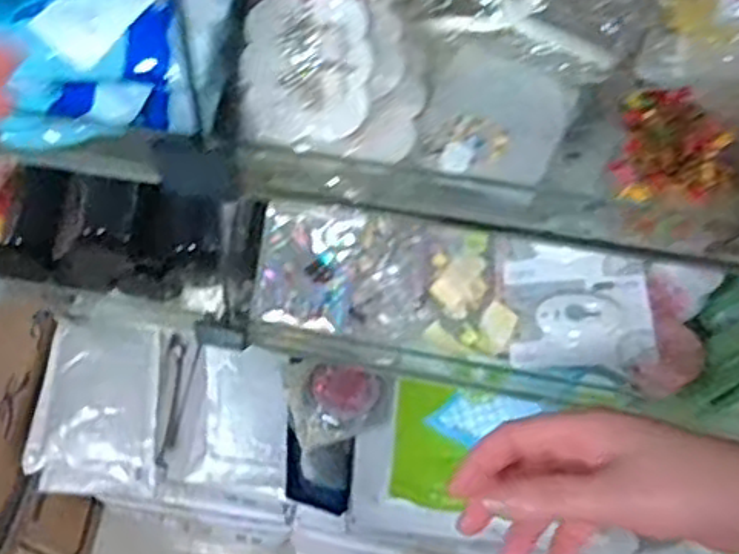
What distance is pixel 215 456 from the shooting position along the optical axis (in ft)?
2.926

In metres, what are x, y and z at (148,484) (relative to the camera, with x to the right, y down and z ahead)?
(-0.233, 0.218, 0.892)

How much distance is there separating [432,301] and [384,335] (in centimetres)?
4.5

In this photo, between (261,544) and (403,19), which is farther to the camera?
(261,544)

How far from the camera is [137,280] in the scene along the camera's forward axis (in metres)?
0.662

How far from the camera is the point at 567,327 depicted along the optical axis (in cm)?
65.6

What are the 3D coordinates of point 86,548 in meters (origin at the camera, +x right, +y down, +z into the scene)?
(-0.410, 0.394, 1.221)

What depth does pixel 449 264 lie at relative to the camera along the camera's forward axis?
692mm

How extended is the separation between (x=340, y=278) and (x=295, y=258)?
37 millimetres

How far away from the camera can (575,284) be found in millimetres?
685

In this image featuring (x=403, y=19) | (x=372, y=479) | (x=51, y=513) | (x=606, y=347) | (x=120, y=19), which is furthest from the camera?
(x=51, y=513)

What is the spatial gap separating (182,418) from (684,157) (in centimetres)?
70.6

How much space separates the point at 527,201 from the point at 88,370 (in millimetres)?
612

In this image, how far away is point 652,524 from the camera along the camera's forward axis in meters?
0.386

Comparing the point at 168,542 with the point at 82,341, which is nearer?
the point at 82,341

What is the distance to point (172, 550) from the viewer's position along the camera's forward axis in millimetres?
1283

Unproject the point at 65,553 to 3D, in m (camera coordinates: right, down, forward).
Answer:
(-0.433, 0.394, 1.195)

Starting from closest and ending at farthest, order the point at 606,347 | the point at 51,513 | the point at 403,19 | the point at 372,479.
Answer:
the point at 403,19 < the point at 606,347 < the point at 372,479 < the point at 51,513

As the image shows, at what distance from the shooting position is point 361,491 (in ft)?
2.897

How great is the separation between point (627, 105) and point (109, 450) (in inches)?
25.52

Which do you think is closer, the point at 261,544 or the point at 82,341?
the point at 82,341

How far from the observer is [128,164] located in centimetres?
45.2

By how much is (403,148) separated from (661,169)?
12.1cm
